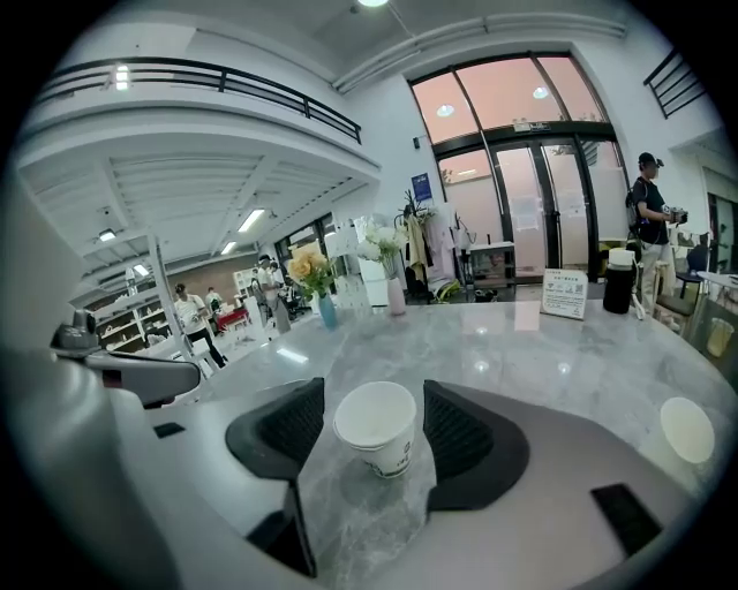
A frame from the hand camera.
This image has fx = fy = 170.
(1) How far is the white paper cup at 377,428 from where the picture was taken? Tell me briefly.
Solution: Looks like 0.11 m.
(2) Range to the spot at pixel 376,182? Answer in a sentence.
Solution: It's roughly 3.02 m from the lens.
(3) Estimate depth: the spot at pixel 216,252. Tell me briefly.
Solution: Roughly 4.23 m.
